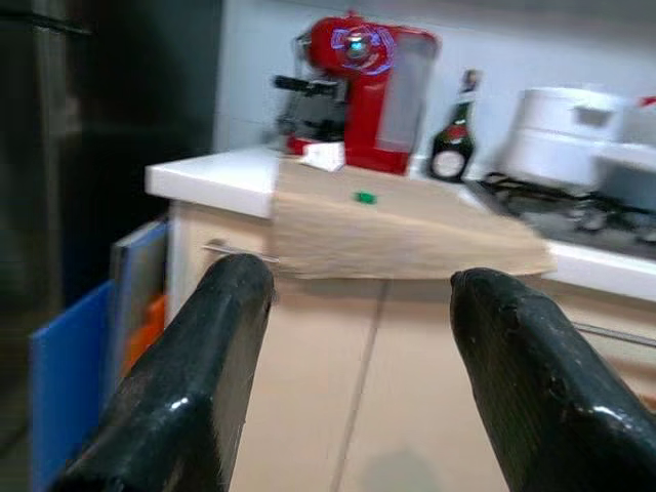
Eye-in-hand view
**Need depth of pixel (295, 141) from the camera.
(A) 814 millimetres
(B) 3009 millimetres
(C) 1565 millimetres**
(A) 814 millimetres

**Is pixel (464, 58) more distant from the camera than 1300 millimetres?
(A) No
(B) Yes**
(A) No

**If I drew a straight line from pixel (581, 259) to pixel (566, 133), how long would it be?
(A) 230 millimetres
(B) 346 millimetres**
(B) 346 millimetres

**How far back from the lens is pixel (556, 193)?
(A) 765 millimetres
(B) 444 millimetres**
(A) 765 millimetres

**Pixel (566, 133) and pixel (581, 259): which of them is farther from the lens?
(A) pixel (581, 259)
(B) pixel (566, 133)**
(B) pixel (566, 133)

